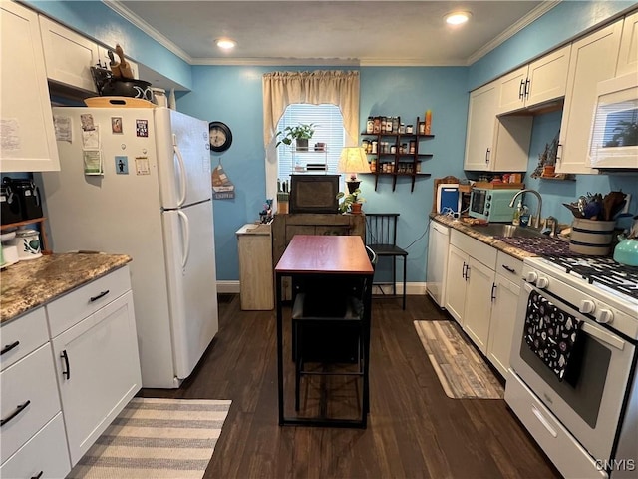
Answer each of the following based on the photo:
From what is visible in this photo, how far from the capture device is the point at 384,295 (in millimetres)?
3867

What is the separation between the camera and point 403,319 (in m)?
3.29

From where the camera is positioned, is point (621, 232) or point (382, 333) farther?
point (382, 333)

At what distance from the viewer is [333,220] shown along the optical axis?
3348mm

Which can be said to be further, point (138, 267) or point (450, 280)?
point (450, 280)

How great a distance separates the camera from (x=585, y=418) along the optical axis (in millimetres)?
1406

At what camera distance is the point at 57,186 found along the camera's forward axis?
1.92 metres

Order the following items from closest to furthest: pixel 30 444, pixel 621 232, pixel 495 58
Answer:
1. pixel 30 444
2. pixel 621 232
3. pixel 495 58

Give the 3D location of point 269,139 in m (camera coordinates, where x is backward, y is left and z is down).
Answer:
(-3.58, 0.53, -1.08)

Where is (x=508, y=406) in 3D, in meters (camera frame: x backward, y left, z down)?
(-2.05, -1.17, 1.03)

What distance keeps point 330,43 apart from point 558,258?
2512 mm

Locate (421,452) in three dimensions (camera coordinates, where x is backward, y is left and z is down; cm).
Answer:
(-176, -54, 112)

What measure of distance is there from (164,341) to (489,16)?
10.5 ft

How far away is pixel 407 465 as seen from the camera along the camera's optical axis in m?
1.68

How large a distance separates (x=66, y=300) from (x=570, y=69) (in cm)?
300

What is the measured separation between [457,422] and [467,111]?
3062 mm

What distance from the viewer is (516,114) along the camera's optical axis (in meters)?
2.91

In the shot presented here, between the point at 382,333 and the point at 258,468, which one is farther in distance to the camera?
the point at 382,333

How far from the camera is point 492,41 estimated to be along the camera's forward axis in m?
2.90

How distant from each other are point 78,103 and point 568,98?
10.5ft

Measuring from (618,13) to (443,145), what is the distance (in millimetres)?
1980

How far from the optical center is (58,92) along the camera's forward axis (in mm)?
2045

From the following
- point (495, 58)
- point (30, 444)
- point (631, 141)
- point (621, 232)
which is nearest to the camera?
point (30, 444)
